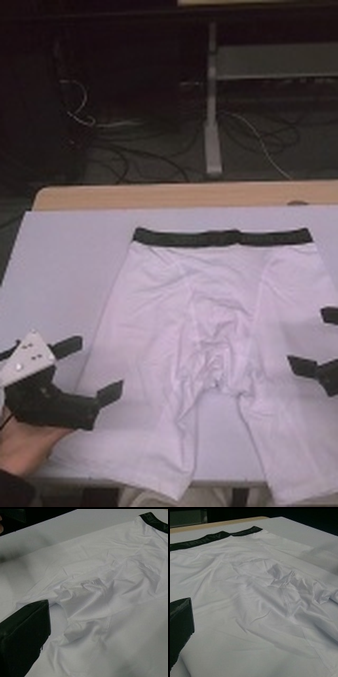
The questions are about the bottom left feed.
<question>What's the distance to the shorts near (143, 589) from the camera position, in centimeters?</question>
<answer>22.6 centimeters</answer>
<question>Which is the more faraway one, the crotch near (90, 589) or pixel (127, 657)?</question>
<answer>The crotch near (90, 589)</answer>
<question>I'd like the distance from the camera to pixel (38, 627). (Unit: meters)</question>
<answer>0.077 meters</answer>
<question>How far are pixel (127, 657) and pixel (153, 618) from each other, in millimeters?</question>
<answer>63 millimeters</answer>
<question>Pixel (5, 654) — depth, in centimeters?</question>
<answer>5.7 centimeters</answer>
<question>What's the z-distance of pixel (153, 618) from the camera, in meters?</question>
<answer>0.191 meters</answer>
